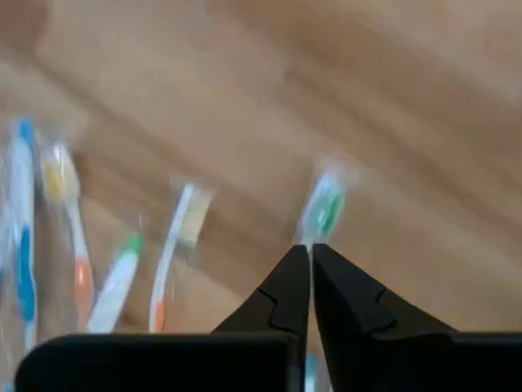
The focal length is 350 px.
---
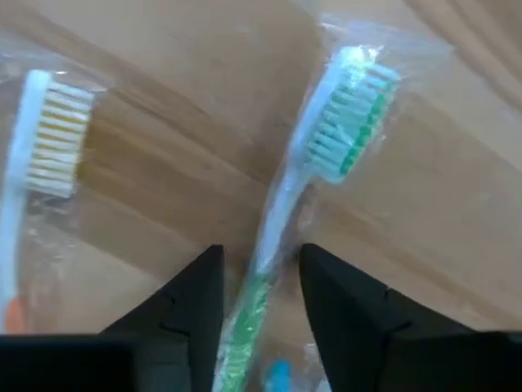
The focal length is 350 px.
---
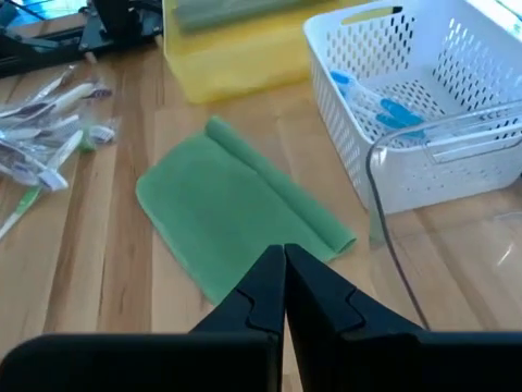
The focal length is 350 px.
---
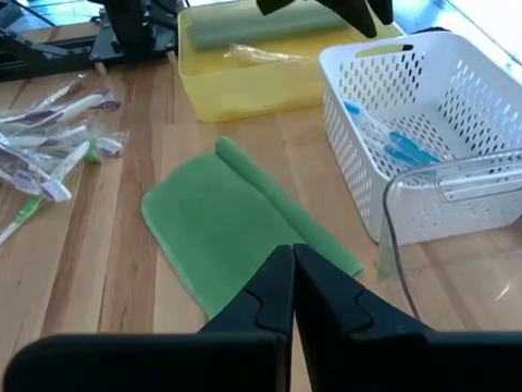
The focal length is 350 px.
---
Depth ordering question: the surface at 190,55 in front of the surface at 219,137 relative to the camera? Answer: no
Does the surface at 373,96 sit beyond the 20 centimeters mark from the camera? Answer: yes
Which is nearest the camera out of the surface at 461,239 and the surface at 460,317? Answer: the surface at 460,317
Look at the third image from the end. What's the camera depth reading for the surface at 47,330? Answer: about 11.1 centimeters
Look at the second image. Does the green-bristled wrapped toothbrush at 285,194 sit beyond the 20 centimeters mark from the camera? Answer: no
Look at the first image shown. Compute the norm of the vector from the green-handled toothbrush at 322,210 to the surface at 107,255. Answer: about 12.9 centimeters
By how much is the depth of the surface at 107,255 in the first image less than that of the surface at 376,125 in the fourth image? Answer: 14.1 centimeters
